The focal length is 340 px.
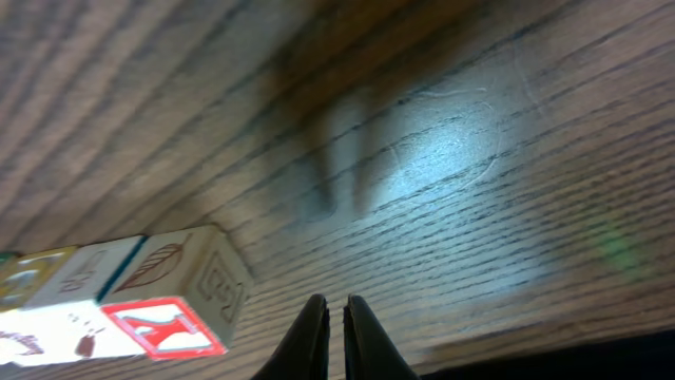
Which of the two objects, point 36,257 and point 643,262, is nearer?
point 643,262

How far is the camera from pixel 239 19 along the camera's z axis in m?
0.078

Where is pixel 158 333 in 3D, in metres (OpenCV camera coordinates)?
(-0.054, 0.045, 0.105)

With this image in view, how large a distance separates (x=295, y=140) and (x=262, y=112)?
0.012m

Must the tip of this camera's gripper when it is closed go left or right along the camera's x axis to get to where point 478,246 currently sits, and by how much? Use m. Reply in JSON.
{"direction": "right", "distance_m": 0.047}

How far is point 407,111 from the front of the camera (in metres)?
0.087

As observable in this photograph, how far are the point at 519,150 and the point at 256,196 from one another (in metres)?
0.077

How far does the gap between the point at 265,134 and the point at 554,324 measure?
13.0 cm

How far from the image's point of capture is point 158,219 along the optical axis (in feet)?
0.389

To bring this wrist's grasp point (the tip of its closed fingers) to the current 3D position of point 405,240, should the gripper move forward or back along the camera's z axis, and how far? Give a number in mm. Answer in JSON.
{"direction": "forward", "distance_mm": 19}

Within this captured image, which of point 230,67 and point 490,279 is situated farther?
point 490,279

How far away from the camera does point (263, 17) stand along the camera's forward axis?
0.255 feet

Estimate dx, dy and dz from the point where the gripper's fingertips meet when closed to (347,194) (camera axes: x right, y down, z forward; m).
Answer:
(0.004, -0.033, 0.010)

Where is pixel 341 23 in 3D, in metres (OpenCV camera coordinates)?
(0.002, -0.037, 0.077)

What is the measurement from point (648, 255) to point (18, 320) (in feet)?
0.664

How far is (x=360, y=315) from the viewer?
0.078m

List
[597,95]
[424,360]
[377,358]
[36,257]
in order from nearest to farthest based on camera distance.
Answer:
[377,358] → [597,95] → [36,257] → [424,360]

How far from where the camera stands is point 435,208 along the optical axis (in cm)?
10.5

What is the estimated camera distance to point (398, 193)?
10.3cm

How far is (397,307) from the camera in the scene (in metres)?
0.135

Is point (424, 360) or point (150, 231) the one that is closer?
point (150, 231)

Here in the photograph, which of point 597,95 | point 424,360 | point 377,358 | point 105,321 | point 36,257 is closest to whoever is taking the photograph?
point 377,358

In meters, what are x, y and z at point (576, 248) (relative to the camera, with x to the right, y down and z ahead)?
(0.078, 0.019, 0.109)

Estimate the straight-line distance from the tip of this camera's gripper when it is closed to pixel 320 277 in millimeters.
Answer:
34

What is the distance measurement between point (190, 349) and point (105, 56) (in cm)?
8.9

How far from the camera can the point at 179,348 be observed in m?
0.109
